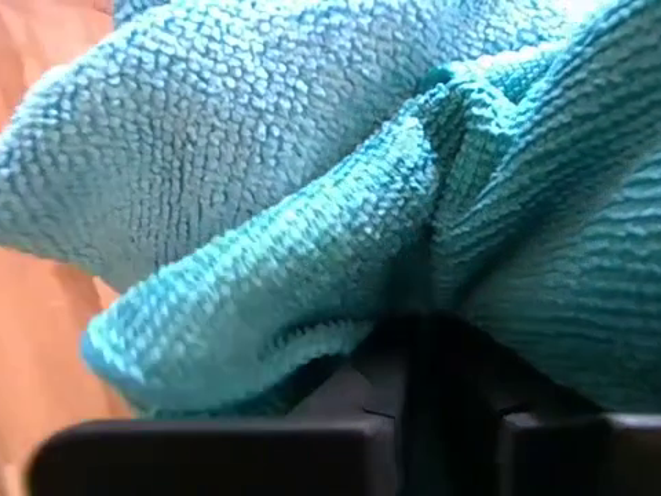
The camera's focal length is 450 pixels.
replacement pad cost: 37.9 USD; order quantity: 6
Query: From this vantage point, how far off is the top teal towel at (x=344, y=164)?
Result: Approximately 3.5 in.
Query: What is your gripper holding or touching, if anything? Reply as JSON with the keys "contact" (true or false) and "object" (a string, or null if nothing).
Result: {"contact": true, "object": "teal cloth"}
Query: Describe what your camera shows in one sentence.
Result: A bunched-up teal cloth with a bumpy, ribbed texture fills most of the close-up view, with dark gripper parts at the bottom and an orange-brown wood-like surface at the left.
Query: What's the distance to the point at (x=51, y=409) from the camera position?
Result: Approximately 6.6 in.
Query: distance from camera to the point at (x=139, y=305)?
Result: Approximately 3.3 in.
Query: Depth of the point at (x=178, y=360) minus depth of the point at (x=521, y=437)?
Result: Approximately 1.2 in.
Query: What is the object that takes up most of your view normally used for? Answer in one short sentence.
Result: It is normally used for wiping and drying things.
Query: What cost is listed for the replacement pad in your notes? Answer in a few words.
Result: 37.9 USD
